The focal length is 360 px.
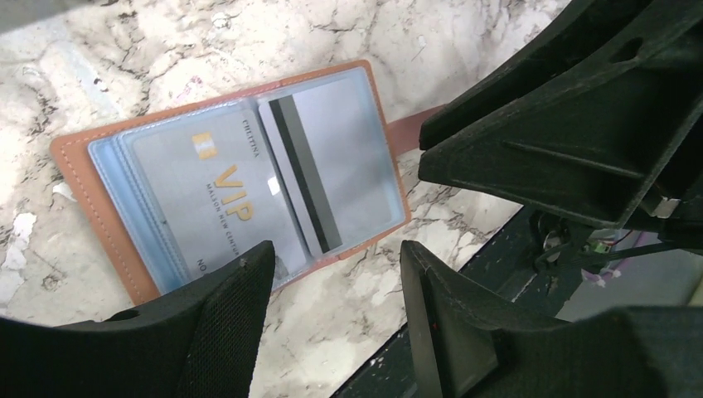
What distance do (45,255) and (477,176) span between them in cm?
18.0

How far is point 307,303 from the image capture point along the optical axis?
0.210m

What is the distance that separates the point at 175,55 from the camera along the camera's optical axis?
0.162m

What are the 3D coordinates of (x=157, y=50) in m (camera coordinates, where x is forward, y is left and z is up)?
(0.158, 0.088, 0.068)

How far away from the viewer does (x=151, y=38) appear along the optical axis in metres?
0.156

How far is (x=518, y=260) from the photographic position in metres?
0.320

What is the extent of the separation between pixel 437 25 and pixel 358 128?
0.347ft

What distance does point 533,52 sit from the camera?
15.1 cm

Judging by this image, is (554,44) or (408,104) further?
(408,104)

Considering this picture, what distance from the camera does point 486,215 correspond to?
29.1 cm

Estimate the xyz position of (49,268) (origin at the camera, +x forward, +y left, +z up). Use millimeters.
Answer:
(144, 124, -26)

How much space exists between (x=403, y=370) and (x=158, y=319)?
22.3 cm

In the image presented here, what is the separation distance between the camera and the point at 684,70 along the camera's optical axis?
110 millimetres

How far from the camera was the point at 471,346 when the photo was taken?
0.068 m

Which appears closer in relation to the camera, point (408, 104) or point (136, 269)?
point (136, 269)

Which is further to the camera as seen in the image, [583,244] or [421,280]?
[583,244]

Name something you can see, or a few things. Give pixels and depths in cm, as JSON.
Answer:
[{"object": "card holder", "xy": [87, 178], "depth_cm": 14.4}, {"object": "silver VIP card", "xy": [206, 194], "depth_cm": 16.2}]

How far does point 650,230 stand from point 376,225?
0.906 feet
